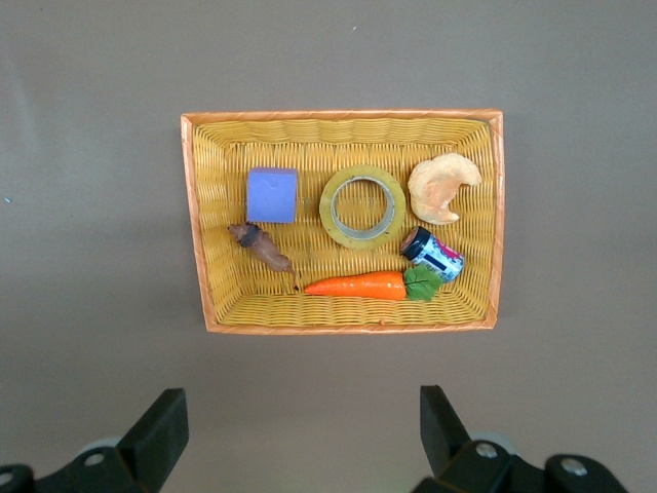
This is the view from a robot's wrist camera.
Find the tape and give the pixel.

325,207

is the point at 345,43 further away than 1000 millimeters from cam
Write 1 for yes and 0 for no.

0

